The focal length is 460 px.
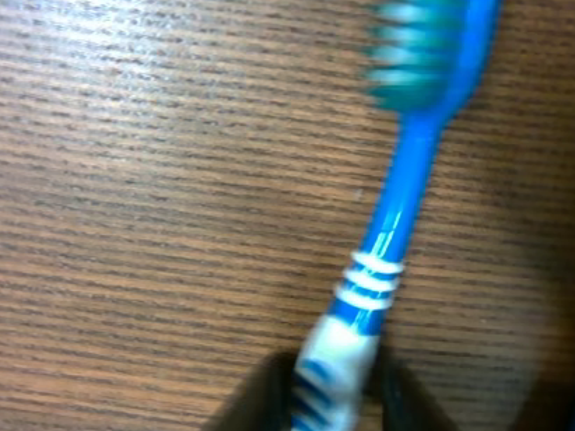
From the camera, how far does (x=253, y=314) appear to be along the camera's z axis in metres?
0.10

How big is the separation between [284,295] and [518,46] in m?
0.06

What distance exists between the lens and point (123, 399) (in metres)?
0.10

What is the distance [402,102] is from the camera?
0.241 feet

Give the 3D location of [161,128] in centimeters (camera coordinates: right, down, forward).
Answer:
(-2.3, -1.6, 8.6)

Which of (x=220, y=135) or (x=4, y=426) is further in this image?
(x=4, y=426)

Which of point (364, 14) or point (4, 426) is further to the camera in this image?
point (4, 426)

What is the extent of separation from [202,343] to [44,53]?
0.06 m

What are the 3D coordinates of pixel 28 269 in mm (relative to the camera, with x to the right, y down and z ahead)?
(-52, 11, 97)

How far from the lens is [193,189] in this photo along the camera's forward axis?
88mm

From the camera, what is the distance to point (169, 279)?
0.311ft

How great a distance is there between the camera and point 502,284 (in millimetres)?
87

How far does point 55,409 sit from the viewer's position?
0.11m

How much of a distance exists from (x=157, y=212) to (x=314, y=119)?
35 millimetres

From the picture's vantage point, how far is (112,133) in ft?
0.28

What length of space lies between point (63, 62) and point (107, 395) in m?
0.07

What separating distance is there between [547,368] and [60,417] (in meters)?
0.11

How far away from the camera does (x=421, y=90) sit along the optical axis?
0.235ft

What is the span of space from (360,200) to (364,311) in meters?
0.02

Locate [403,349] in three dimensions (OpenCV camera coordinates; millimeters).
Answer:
(25, 28, 94)

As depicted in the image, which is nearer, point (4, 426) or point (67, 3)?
point (67, 3)
